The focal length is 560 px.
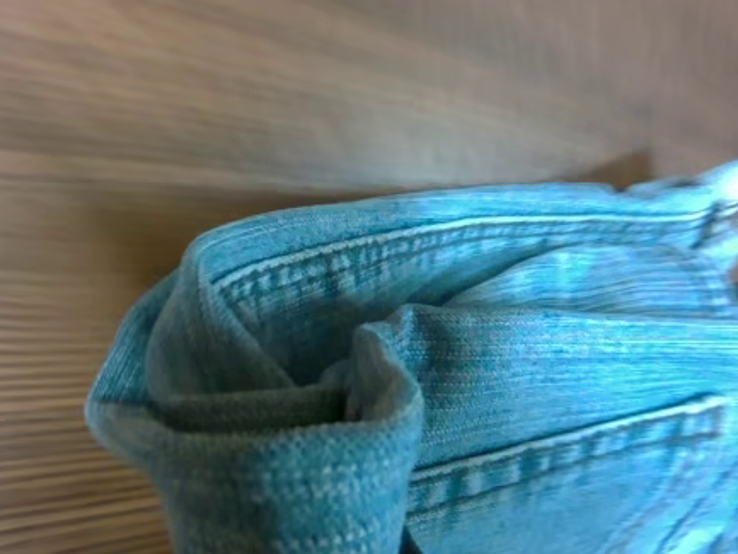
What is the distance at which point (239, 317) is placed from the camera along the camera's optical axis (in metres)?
0.115

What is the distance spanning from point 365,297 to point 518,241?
57 millimetres

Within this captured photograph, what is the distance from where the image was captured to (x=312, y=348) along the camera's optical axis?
0.420ft

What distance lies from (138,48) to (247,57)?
2.4 centimetres

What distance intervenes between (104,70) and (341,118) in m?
0.055

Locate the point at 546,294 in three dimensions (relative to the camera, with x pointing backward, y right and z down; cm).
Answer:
(-17.7, 5.4, 0.5)

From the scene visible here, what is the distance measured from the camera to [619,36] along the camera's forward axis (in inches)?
7.99

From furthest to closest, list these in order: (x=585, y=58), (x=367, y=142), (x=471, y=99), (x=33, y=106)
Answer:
(x=585, y=58), (x=471, y=99), (x=367, y=142), (x=33, y=106)

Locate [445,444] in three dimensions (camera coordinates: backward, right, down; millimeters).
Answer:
(-152, 20, 45)

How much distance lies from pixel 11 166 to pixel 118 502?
0.227ft

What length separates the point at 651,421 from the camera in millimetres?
215

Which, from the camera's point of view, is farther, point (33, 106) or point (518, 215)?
point (518, 215)

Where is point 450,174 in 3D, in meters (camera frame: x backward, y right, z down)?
(-0.158, 0.022, -0.029)

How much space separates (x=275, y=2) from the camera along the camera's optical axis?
121 mm

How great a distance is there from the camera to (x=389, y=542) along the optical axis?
6.2cm

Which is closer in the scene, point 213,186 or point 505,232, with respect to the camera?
point 213,186

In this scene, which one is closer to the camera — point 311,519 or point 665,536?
point 311,519

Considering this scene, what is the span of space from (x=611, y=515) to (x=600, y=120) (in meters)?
0.141

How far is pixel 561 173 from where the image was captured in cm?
18.8

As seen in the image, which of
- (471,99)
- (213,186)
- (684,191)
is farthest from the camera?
(684,191)

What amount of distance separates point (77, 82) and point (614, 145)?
0.178 m

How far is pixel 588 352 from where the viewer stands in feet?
0.603

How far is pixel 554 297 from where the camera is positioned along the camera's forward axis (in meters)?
0.180
